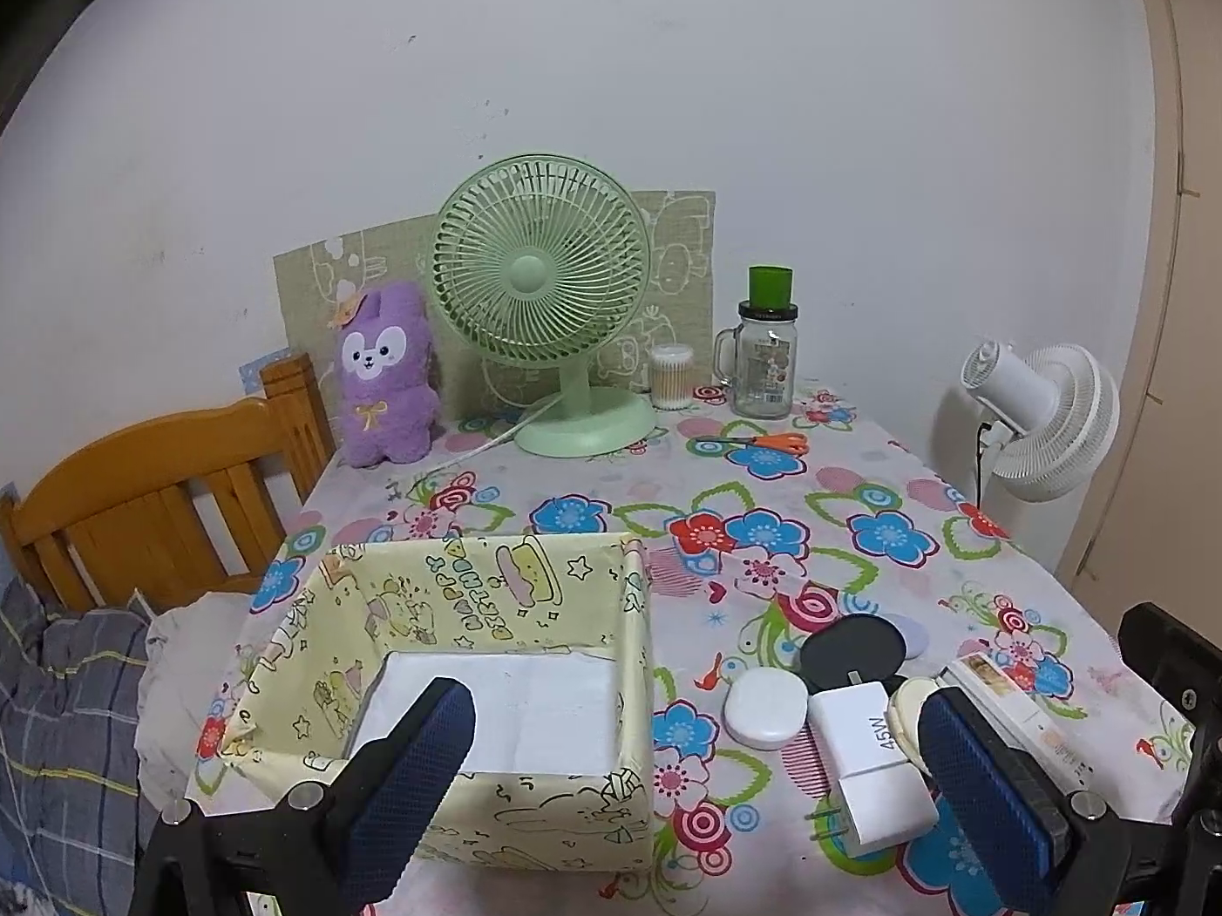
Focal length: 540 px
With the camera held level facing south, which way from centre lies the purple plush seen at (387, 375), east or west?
East
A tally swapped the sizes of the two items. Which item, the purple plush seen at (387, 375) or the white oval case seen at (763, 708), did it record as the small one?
The purple plush
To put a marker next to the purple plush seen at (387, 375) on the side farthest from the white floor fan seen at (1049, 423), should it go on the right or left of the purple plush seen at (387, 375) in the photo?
Left
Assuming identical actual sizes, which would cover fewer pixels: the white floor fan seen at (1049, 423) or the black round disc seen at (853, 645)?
The white floor fan
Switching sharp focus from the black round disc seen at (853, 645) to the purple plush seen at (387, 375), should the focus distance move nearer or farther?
Farther
